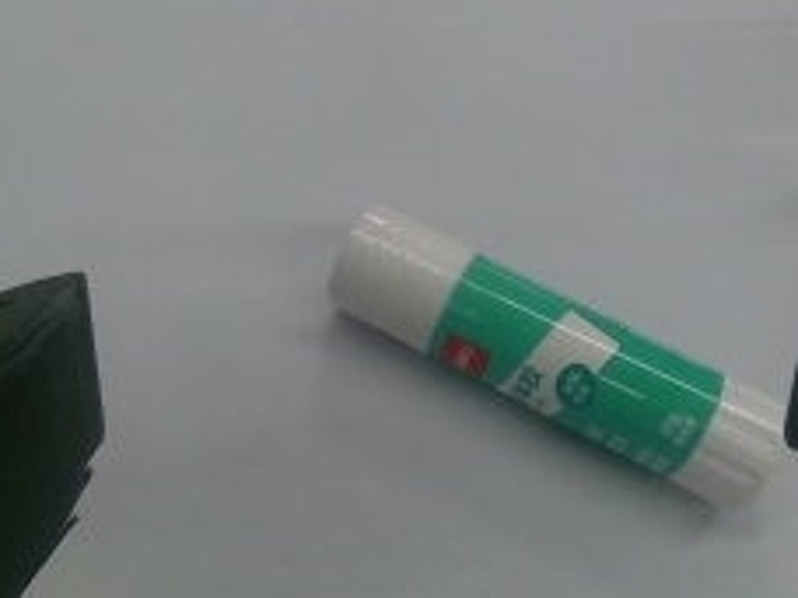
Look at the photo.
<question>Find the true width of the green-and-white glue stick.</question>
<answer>Approx. 23 mm.</answer>
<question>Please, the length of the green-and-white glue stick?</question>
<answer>Approx. 95 mm.</answer>
